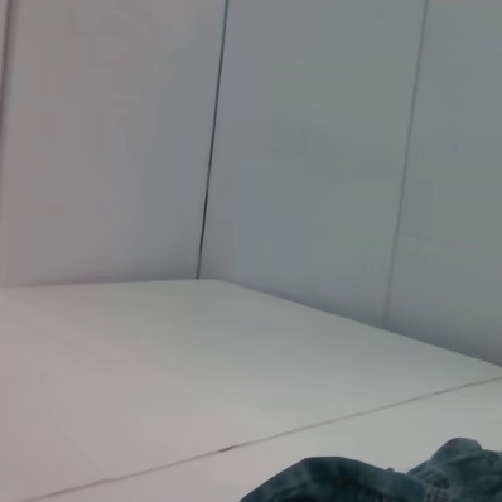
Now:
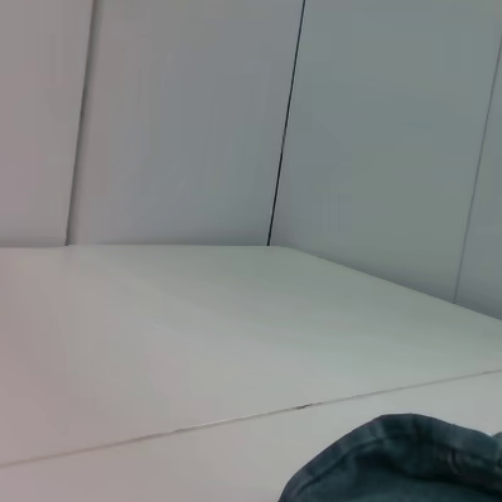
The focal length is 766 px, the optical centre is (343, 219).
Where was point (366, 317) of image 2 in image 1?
[295, 349]
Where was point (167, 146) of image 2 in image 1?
[87, 183]
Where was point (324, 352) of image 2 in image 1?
[251, 389]
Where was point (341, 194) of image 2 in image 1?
[269, 224]
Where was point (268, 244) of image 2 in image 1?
[197, 277]
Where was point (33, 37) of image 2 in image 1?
out of view
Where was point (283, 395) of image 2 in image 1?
[207, 437]
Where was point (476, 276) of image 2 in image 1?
[404, 301]
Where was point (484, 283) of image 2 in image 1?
[413, 307]
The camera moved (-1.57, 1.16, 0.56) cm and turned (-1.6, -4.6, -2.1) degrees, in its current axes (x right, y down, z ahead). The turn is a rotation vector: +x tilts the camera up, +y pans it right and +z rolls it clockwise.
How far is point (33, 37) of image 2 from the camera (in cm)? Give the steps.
In image 1: out of view, so can't triangulate
Estimated depth ~ 98.4 cm
